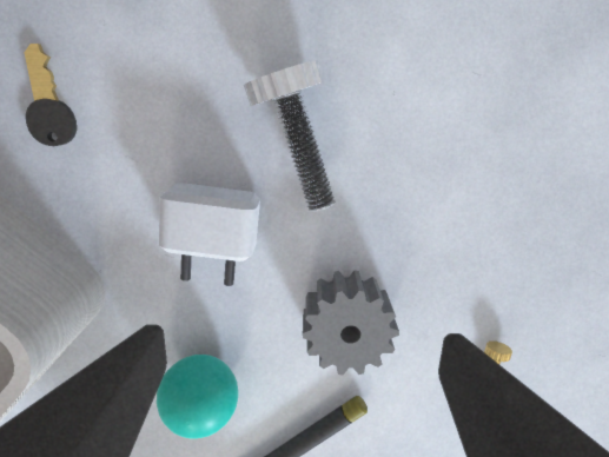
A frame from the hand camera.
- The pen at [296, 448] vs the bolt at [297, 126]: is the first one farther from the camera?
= Yes.
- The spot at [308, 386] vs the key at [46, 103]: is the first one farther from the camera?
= Yes.
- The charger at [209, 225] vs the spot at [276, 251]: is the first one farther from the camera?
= No.
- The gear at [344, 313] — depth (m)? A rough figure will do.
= 0.19
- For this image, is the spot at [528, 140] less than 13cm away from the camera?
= No.
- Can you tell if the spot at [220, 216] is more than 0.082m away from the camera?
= Yes.
